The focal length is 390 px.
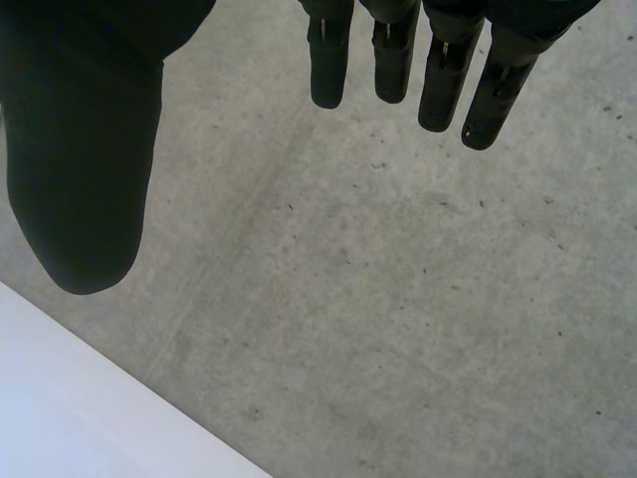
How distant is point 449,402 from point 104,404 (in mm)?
568

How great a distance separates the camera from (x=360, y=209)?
0.70 m

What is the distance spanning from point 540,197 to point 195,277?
2.065ft

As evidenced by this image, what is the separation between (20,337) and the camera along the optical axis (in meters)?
0.67

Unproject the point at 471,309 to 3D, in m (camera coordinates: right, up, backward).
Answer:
(0.265, -0.125, -0.663)

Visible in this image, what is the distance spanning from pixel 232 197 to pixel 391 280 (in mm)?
330

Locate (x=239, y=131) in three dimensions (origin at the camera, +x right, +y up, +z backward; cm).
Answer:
(-14.5, 19.8, -75.0)

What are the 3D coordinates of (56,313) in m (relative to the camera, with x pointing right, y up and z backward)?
(-0.512, -0.153, -0.768)

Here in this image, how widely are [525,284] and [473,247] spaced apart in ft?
0.34

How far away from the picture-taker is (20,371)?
0.60 meters

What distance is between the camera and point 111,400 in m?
0.65

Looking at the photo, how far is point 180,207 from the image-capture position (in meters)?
0.75

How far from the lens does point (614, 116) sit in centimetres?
65.8

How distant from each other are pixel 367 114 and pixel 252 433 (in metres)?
0.61

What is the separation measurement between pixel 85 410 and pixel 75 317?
0.23m

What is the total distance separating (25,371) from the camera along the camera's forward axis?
603 millimetres

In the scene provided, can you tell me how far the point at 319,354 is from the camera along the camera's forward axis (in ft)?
2.27

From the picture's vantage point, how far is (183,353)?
726 millimetres
